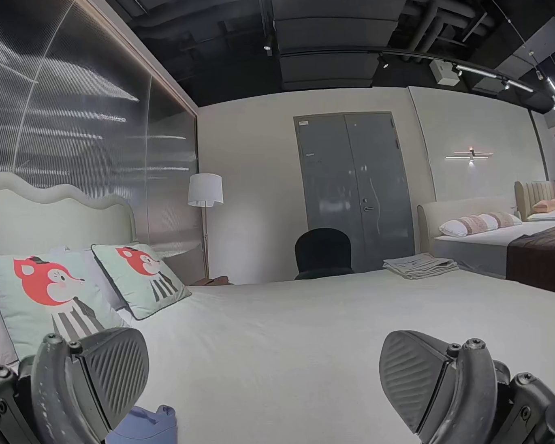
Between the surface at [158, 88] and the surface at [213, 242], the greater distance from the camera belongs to the surface at [213, 242].
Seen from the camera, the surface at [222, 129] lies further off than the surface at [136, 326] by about two hundred thirty-one centimetres.
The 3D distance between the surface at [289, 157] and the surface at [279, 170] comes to twenty-two centimetres.
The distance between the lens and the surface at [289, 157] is two hundred ninety-one centimetres.
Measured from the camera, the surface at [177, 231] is two hundred twenty-three centimetres away.
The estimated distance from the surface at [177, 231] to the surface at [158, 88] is one hundred fifty-seven centimetres.
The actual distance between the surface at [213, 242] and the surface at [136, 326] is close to two hundred twenty-one centimetres.
